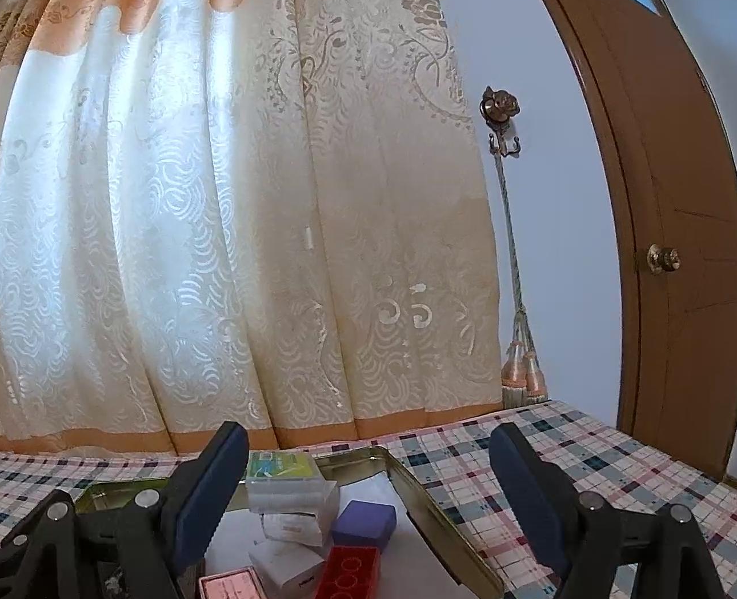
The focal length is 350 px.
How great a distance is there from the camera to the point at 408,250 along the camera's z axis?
1.304ft

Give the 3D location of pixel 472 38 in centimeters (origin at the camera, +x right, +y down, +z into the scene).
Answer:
(18.4, -47.7, 48.4)

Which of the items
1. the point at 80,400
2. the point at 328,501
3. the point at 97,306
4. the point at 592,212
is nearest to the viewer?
the point at 328,501

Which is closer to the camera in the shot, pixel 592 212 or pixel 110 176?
pixel 110 176

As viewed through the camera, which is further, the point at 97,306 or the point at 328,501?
the point at 97,306

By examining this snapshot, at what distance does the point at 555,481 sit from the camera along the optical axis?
0.07m

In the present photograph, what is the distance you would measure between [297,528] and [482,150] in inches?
20.78

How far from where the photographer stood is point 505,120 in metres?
0.49

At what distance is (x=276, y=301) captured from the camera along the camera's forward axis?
1.296ft

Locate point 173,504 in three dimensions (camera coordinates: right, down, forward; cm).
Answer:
(-4.5, 4.6, 6.2)

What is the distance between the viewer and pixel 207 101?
365mm

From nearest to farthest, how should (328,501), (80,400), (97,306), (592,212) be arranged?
(328,501) < (97,306) < (80,400) < (592,212)

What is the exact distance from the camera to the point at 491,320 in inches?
16.86

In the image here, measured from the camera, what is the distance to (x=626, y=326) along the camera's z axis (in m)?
0.55

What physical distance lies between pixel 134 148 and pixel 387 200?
0.33m

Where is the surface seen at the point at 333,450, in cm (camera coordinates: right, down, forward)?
(-4.2, 17.8, 38.9)

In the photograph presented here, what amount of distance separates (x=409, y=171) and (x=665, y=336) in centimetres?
67.3

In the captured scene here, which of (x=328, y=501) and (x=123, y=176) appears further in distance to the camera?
(x=123, y=176)

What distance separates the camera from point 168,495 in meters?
0.06

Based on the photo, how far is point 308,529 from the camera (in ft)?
0.62

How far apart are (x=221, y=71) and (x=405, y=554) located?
57.2 centimetres

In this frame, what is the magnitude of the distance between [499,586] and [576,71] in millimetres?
832

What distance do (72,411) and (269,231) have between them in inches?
16.29
